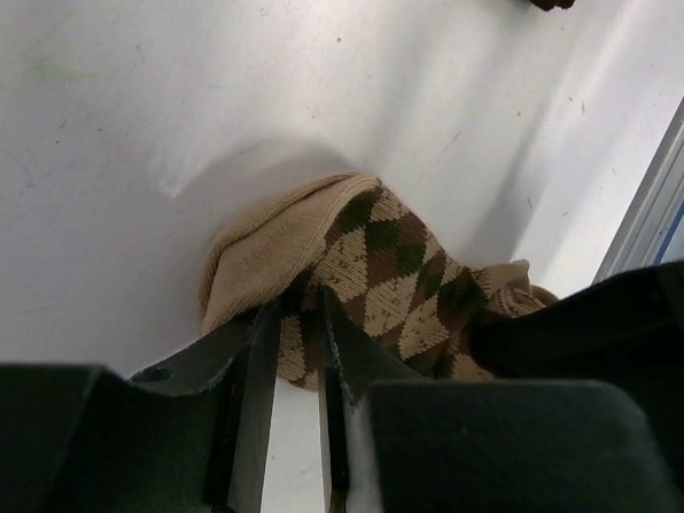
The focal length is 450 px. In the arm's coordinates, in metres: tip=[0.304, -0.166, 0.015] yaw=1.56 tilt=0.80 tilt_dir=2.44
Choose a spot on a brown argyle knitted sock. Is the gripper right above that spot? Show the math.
Brown argyle knitted sock: at (337, 232)
Going straight down, the gripper lands at: (297, 293)
Offset right in the image ≈ 0.013 m
Offset up in the image ≈ 0.020 m
Image right, in the arm's axes = (cos(yaw), sin(yaw)) = (cos(1.56), sin(1.56)) = (0.011, 1.000)
Image up, in the arm's axes = (-sin(yaw), cos(yaw)) = (-1.000, 0.011)
Move = offset right × image right + offset up × image up = 0.013 × (0.011, 1.000) + 0.020 × (-1.000, 0.011) = (-0.020, 0.013) m
New position = tip + move = (0.304, -0.166) + (-0.020, 0.013) = (0.284, -0.153) m
Distance to move = √((-0.020)² + 0.013²) = 0.024 m
Lined up (within 0.02 m)? 0.024 ≥ 0.02, so no
